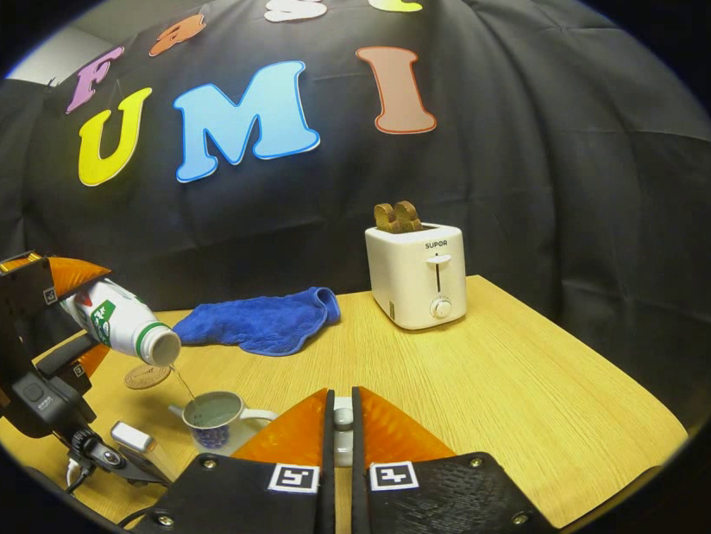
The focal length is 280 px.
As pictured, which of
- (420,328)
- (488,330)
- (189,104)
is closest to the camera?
(488,330)

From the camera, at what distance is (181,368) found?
1.166 ft

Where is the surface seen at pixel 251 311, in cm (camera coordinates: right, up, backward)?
(-21.2, -10.3, -53.0)

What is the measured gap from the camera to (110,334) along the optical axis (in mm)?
149

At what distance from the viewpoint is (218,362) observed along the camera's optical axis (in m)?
0.379

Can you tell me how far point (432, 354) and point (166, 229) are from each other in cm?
70.4

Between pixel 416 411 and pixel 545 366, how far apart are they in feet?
0.552

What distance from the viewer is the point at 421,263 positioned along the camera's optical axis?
39.2 cm

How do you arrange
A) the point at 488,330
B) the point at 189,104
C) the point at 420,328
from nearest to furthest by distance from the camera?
the point at 488,330 < the point at 420,328 < the point at 189,104

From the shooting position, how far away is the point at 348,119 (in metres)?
0.581

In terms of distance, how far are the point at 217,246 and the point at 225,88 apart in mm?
503

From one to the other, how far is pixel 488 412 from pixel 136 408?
426 mm

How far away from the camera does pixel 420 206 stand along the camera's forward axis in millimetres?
649

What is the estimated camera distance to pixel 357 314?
54.0 cm

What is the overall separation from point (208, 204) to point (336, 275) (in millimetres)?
382

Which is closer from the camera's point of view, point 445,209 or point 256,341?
point 256,341

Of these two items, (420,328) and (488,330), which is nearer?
(488,330)

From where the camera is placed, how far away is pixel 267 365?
1.220ft

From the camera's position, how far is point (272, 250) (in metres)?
0.644

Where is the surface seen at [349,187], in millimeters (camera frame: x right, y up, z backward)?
(-13, 210, -623)

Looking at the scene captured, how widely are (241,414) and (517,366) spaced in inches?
11.73

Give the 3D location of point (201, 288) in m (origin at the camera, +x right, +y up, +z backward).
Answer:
(-0.408, -0.062, -0.651)
